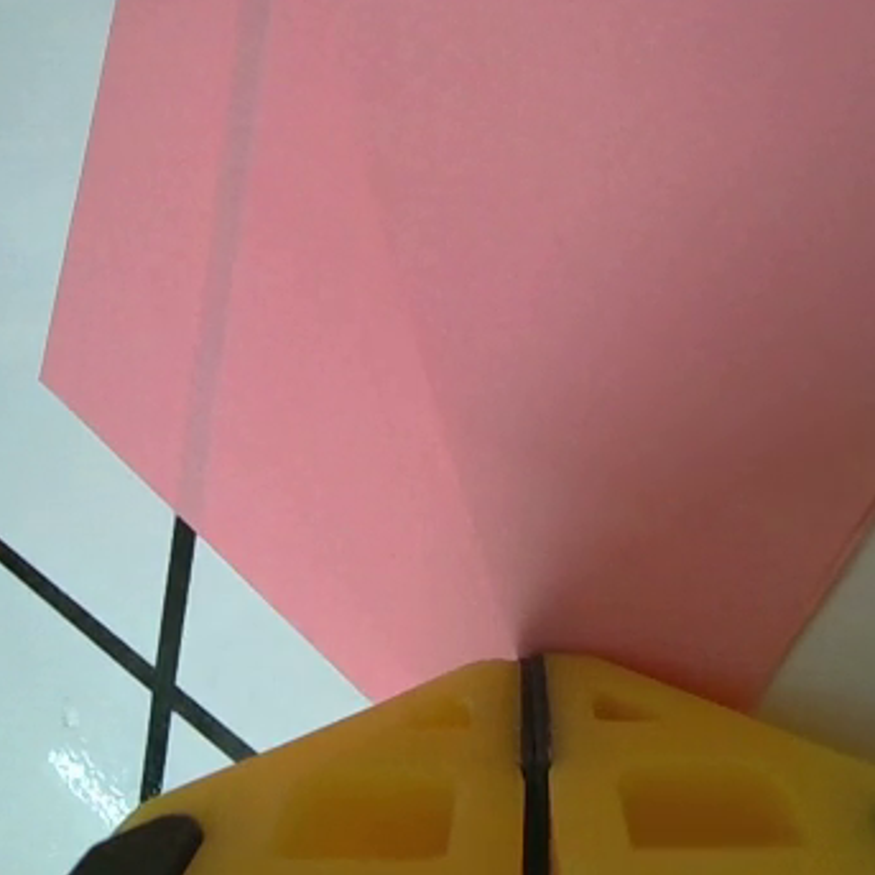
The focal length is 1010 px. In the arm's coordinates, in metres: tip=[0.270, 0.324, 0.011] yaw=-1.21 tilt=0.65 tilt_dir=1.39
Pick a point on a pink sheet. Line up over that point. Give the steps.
Pink sheet: at (605, 100)
Spot straight below the gripper: (551, 702)
Error right in the image ≈ 0.008 m
Error up in the image ≈ 0.055 m
Image right, in the arm's axes = (cos(yaw), sin(yaw)) = (cos(-1.21), sin(-1.21)) = (0.353, -0.936)
Image up, in the arm's axes = (-sin(yaw), cos(yaw)) = (0.936, 0.353)
Move = error right × image right + error up × image up = 0.008 × (0.353, -0.936) + 0.055 × (0.936, 0.353) = (0.054, 0.012) m
Target = tip + move = (0.270, 0.324) + (0.054, 0.012) = (0.324, 0.336) m
Length of the move = √(0.054² + 0.012²) = 0.055 m
Lined up to begin with (within 0.02 m)? 0.055 ≥ 0.02, so no
